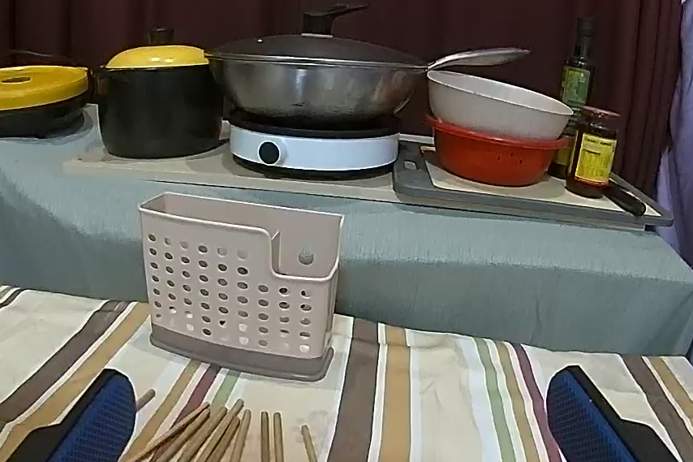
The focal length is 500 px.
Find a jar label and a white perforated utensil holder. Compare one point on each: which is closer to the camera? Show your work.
Jar label: at (591, 165), depth ≈ 65.9 cm
White perforated utensil holder: at (240, 278), depth ≈ 42.9 cm
Depths: 42.9 < 65.9
Answer: white perforated utensil holder
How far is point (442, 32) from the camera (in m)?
0.99
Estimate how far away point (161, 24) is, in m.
1.06
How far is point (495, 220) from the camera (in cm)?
62.9
